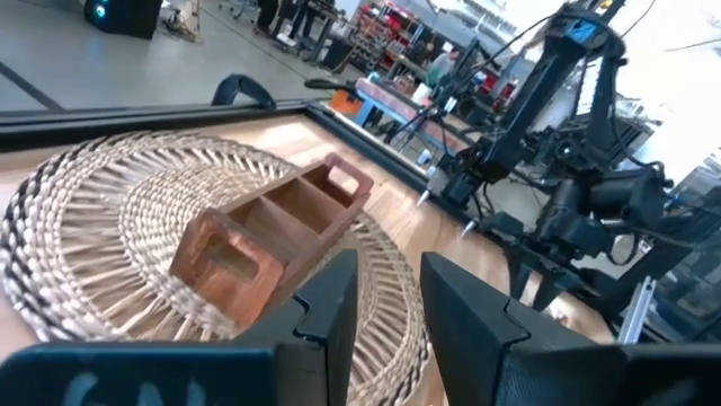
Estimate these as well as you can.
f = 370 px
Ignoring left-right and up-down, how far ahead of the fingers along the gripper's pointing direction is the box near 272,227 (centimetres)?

20.7 cm

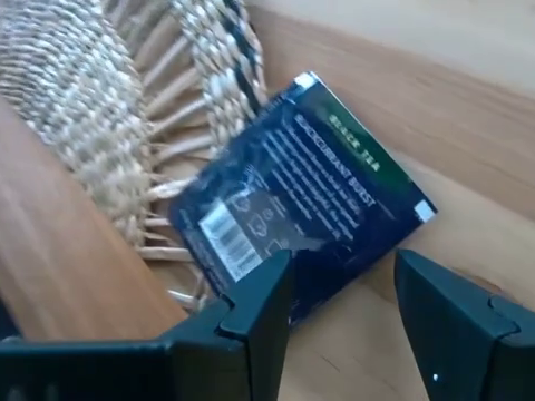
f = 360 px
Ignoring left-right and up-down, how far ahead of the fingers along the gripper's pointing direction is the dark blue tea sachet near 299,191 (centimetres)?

1.7 cm

